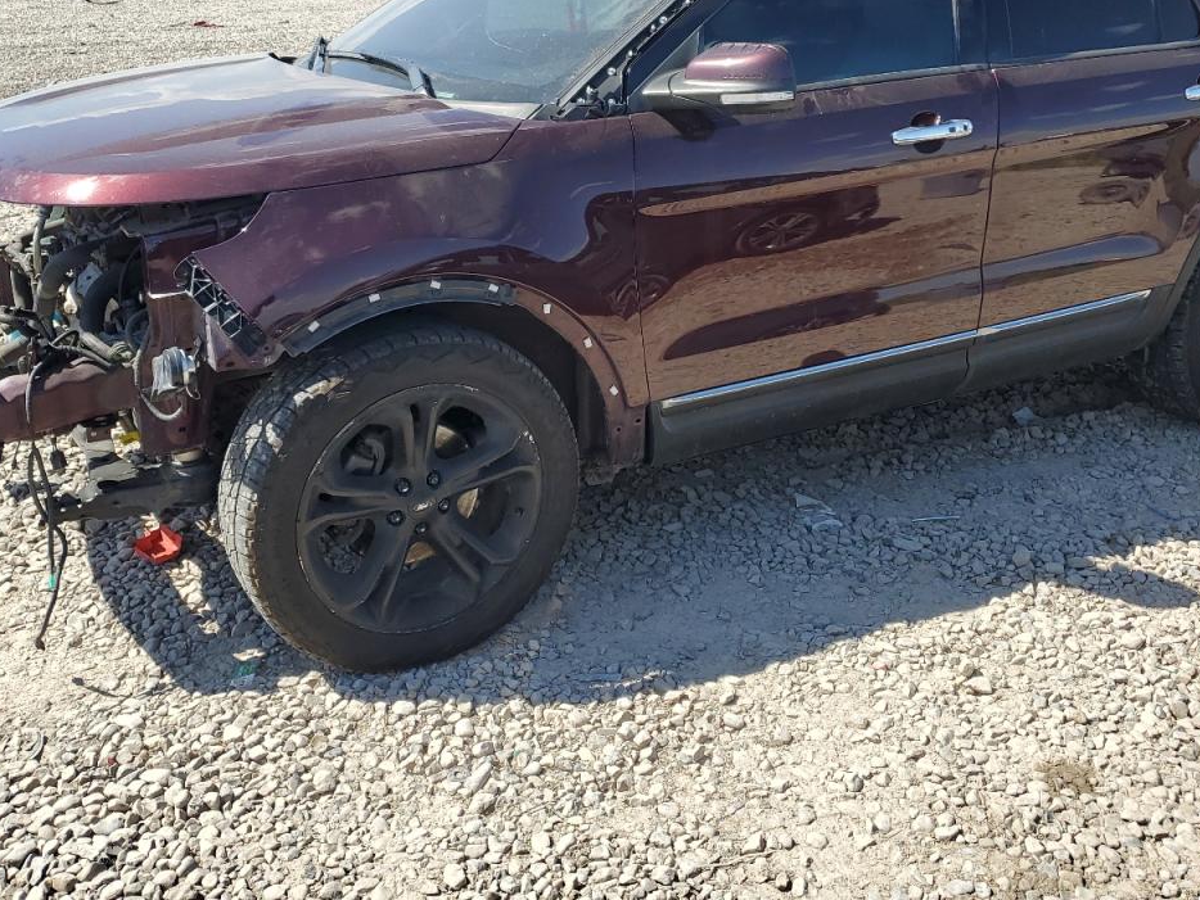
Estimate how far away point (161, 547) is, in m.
3.66
